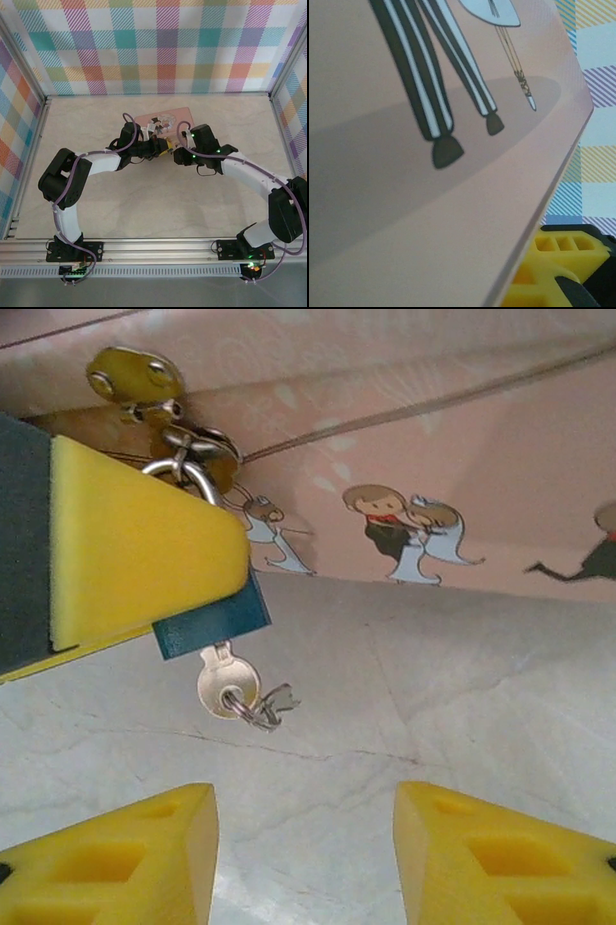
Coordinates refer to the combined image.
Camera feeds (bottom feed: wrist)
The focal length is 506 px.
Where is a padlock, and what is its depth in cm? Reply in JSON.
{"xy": [215, 621], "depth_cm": 10.6}
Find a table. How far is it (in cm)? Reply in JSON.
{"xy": [507, 733], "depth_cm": 18.7}
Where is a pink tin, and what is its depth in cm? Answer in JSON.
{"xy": [507, 425], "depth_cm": 7.6}
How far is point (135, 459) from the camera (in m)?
0.117
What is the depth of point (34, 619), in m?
0.082
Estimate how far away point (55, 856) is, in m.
0.067
